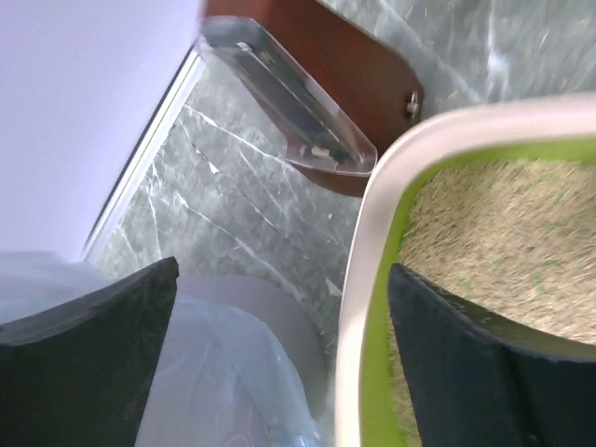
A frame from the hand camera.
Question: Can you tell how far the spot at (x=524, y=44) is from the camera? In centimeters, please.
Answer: ~27.5 cm

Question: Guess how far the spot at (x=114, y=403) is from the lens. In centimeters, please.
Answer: ~10.0 cm

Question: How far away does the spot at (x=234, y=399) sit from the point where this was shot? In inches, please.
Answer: ~7.6 in

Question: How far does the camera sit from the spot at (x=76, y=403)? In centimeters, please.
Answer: ~8.3 cm

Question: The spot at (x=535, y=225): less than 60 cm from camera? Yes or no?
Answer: yes

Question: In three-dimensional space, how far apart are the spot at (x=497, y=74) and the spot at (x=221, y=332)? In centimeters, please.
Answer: ~28.1 cm

